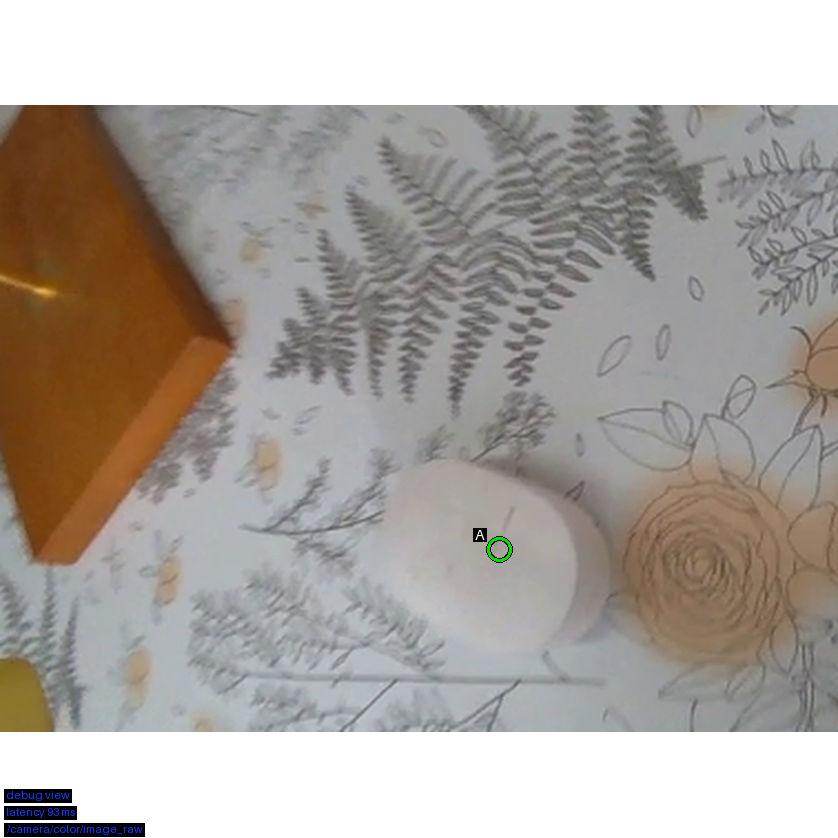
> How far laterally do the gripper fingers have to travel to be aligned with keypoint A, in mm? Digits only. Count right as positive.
+14
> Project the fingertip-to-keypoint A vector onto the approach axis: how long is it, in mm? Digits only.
97
